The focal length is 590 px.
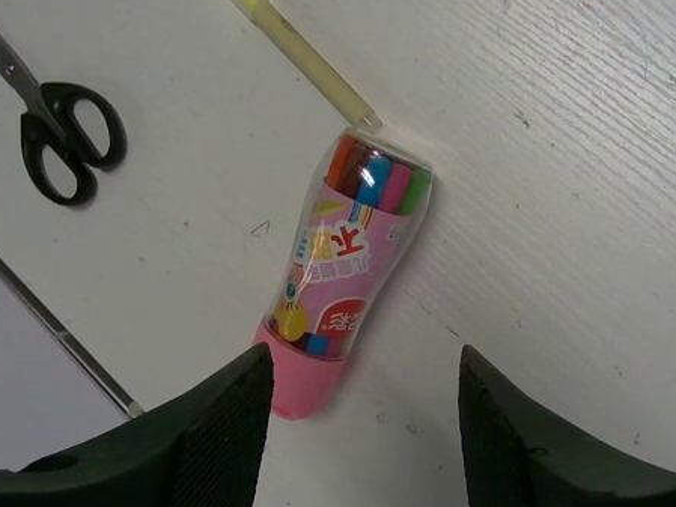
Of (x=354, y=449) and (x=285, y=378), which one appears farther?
(x=354, y=449)

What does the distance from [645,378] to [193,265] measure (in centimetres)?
22.6

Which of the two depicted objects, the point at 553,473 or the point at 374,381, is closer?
the point at 553,473

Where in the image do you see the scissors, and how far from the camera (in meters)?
(57,133), 0.338 meters

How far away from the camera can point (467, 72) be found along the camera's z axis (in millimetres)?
259

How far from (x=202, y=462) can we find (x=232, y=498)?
2.2 centimetres

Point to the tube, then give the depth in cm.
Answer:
[342,276], 24.3 cm

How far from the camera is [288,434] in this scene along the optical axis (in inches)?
11.91

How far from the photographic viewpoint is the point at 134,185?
32.9 cm

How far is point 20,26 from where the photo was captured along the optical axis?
0.352 m

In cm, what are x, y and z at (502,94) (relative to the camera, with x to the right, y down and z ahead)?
(7.1, -6.9, 25.3)

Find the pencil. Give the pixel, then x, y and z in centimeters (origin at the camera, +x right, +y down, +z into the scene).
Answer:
(291,39), at (-2.1, -9.9, 28.3)

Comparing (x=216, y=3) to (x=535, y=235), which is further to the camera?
(x=216, y=3)

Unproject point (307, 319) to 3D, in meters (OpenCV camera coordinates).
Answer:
(-0.012, 0.028, 0.251)

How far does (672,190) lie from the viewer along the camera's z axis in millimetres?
229

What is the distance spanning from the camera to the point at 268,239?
30.0 centimetres

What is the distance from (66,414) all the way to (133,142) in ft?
0.543

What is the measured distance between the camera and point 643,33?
0.231 m

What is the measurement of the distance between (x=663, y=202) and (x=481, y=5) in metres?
0.114

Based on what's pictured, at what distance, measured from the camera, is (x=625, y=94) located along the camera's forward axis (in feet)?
0.770
